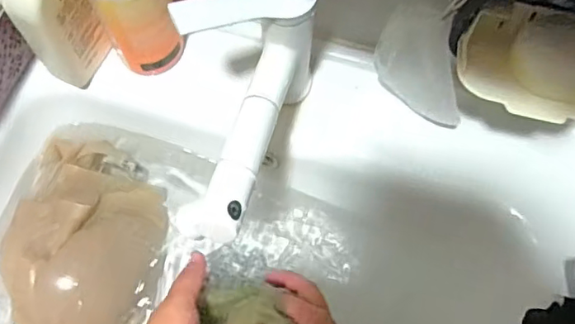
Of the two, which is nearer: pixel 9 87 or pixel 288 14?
pixel 288 14

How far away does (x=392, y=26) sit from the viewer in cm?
49.9

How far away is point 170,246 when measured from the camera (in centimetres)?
58.2

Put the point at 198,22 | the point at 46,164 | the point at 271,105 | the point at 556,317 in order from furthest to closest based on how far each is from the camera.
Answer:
1. the point at 46,164
2. the point at 556,317
3. the point at 271,105
4. the point at 198,22

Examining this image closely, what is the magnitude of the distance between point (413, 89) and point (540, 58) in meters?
0.11

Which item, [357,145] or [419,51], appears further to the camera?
[357,145]

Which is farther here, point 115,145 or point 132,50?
point 115,145

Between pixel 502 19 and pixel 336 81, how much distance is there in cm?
16.9

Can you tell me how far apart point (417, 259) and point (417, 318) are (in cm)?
5.6

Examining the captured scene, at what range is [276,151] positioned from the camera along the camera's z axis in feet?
1.90

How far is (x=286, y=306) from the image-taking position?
0.43m

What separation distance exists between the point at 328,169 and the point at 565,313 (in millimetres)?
238

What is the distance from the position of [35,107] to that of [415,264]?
416mm

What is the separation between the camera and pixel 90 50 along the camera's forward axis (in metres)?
0.54

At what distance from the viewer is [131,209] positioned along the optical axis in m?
0.58

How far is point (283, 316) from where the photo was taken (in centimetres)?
42.3

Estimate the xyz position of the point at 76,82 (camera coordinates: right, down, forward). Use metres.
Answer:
(-0.213, -0.080, 0.562)

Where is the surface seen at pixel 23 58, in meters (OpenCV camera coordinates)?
(-0.264, -0.103, 0.554)

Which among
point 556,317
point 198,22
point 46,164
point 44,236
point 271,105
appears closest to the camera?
point 198,22

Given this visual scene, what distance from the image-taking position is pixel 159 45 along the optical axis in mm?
537

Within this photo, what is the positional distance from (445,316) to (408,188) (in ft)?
0.41

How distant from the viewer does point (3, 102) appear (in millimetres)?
550

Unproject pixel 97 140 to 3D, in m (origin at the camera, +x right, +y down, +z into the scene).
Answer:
(-0.209, -0.024, 0.620)
